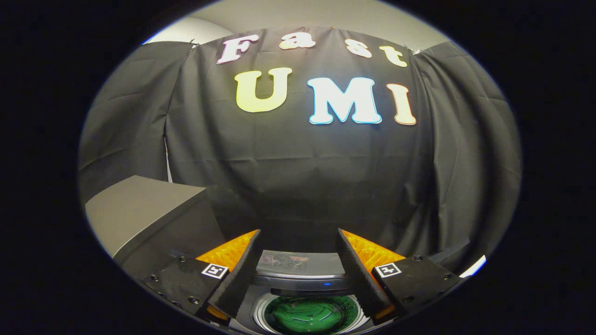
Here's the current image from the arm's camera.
Give me the range from the camera to pixel [247, 178]. Answer in centimetres. Round it. Answer in a sentence.
Pixel [247, 178] sits about 75 cm away.

Pixel [395, 169] — depth? Answer in centimetres. Round it. Answer in a sentence.
The depth is 72 cm.

Estimate depth: pixel [334, 218]. Answer in centimetres. Round it. Tell me briefly.
About 77 cm from the camera.

For this image, is pixel [245, 85] less than 100 cm away from the camera? Return a boolean.
true

Compute the depth of pixel [302, 103] in camera coordinates. Answer in centimetres. Round it. Tell me briefly.
68 cm or so.

Find the distance between pixel [302, 103] and pixel [247, 178]. Answer in centimetres. Round it. Answer in a sentence.
It's about 52 cm.

Camera distance of pixel [234, 186]? Answer in centimetres. Round it. Tell me briefly.
76 cm or so.

Estimate how far from the lens pixel [233, 190] is. Answer in centimetres. Round it. Tell me briefly.
Roughly 77 cm.

